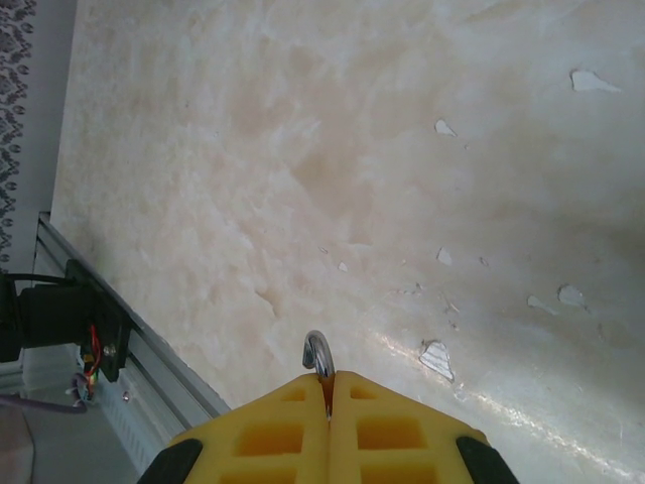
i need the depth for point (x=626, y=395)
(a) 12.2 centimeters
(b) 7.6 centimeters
(a)
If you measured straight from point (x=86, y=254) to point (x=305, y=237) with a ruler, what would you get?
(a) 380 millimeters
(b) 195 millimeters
(a)
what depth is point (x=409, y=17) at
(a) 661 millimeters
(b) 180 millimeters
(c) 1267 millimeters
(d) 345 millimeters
(b)
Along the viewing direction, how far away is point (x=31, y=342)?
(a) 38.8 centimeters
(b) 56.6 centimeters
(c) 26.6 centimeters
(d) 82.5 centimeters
(a)
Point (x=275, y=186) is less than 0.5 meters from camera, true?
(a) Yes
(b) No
(a)
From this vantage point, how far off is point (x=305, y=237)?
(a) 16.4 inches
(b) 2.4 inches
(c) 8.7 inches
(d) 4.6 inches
(c)
